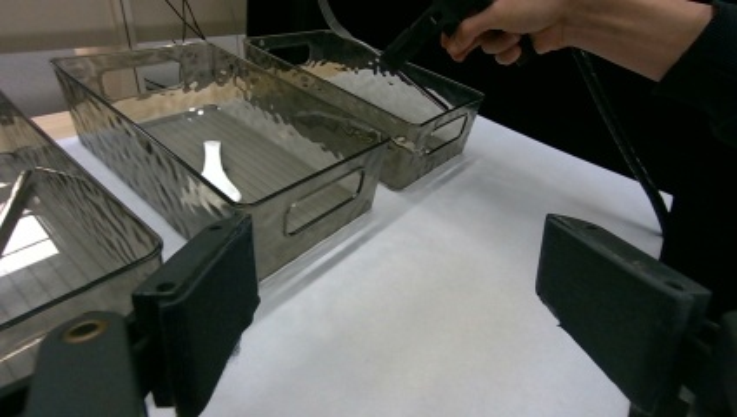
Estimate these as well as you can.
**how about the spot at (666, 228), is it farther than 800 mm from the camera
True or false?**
False.

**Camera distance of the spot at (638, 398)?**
69 mm.

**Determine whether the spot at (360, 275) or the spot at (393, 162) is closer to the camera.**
The spot at (360, 275).

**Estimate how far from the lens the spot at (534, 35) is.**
345 mm.

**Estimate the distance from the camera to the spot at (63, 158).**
227 mm.

